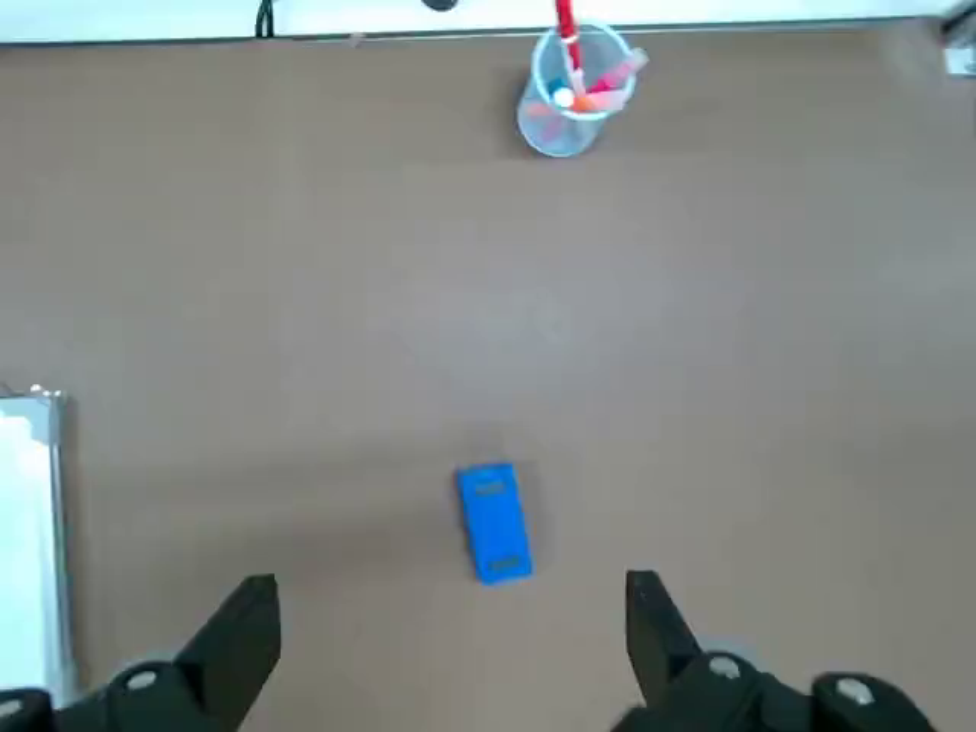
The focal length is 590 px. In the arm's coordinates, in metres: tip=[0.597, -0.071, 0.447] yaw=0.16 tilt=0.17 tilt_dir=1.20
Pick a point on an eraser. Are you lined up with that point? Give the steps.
Eraser: pixel (491, 523)
Going straight down, the gripper lands at: (445, 437)
Error right in the image ≈ 0.042 m
Error up in the image ≈ -0.080 m
Image right, in the arm's axes = (cos(yaw), sin(yaw)) = (cos(0.16), sin(0.16)) = (0.987, 0.159)
Image up, in the arm's axes = (-sin(yaw), cos(yaw)) = (-0.159, 0.987)
Move = error right × image right + error up × image up = 0.042 × (0.987, 0.159) + (-0.080) × (-0.159, 0.987) = (0.054, -0.072) m
Target = tip + move = (0.597, -0.071) + (0.054, -0.072) = (0.651, -0.143) m
Length of the move = √(0.054² + (-0.072)²) = 0.090 m
Lined up (within 0.02 m)? 0.090 ≥ 0.02, so no
